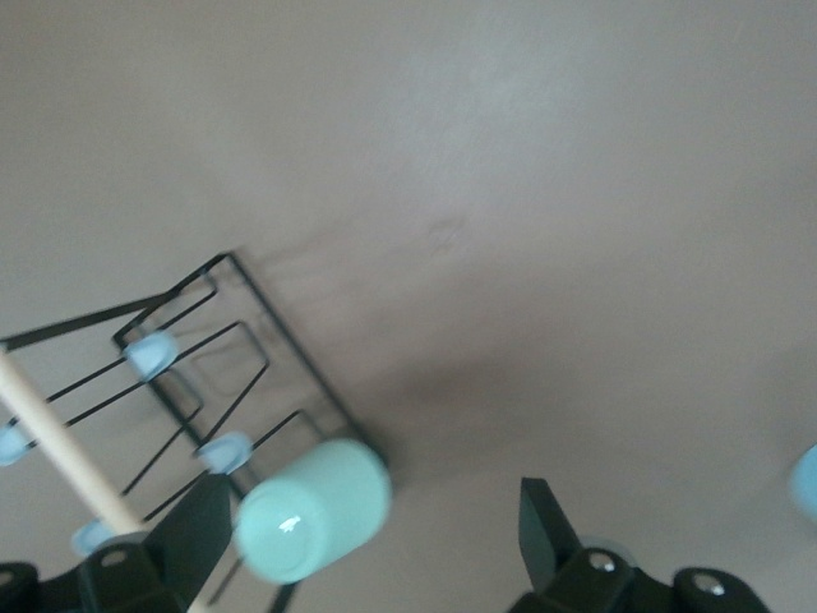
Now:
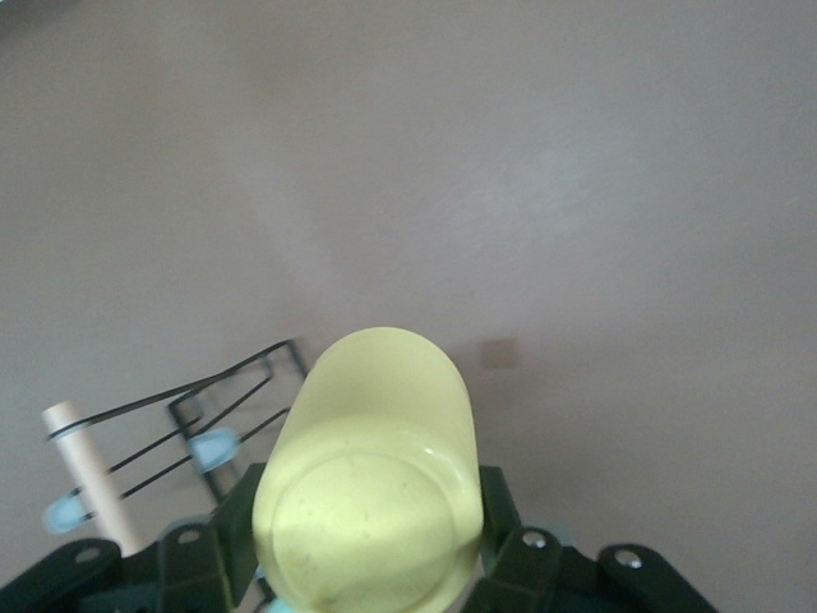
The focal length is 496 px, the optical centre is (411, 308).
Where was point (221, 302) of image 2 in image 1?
[150, 219]
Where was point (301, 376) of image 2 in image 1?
[249, 287]
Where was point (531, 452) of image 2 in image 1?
[493, 333]
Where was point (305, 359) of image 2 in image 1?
[250, 270]
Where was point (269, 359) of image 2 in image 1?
[213, 274]
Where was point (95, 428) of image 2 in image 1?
[40, 372]
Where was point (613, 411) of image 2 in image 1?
[570, 281]
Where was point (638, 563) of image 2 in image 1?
on the gripper
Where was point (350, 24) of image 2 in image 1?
out of view
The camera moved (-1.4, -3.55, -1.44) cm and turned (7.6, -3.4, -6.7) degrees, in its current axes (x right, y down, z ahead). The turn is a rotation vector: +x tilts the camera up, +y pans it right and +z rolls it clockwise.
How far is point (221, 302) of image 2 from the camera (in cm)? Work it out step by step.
Same point in image 1: (150, 219)
Lens distortion: small
Corrected for the turn = (150, 219) rotated by (-7.6, 3.4, 6.7) degrees = (198, 260)
Shift in y = 260 - 302 = -42 px
Pixels from centre = 260 - 308 = -48 px
Depth = (focal length · move down - pixels from centre · move ahead) / shift = (496 · (-3.55) - (-48) · (-1.44)) / (-42) = (-1760.8 - 69.12) / (-42) = -1829.92 / (-42) = 43.6 cm
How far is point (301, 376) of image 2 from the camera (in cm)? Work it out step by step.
Same point in image 1: (249, 287)
Lens distortion: small
Corrected for the turn = (249, 287) rotated by (-7.6, 3.4, 6.7) degrees = (281, 336)
Shift in y = 336 - 376 = -40 px
Pixels from centre = 336 - 308 = 28 px
Depth = (focal length · move down - pixels from centre · move ahead) / shift = (496 · (-3.55) - 28 · (-1.44)) / (-40) = (-1760.8 - (-40.32)) / (-40) = -1720.48 / (-40) = 43.0 cm
